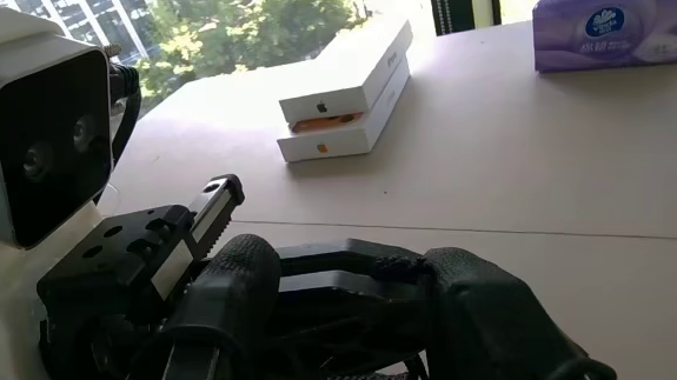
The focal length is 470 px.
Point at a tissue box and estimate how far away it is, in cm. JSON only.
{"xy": [351, 133], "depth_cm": 40.4}
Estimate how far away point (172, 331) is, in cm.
6.3
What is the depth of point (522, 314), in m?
0.064
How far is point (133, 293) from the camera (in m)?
0.105
